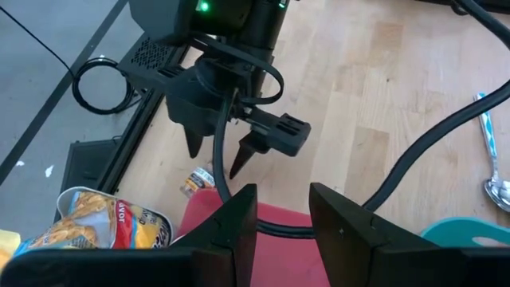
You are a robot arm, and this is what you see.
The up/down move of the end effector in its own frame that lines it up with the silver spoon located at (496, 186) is 106 millimetres down.
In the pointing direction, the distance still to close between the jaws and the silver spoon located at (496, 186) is 195 millimetres.
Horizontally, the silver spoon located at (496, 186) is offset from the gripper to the right.
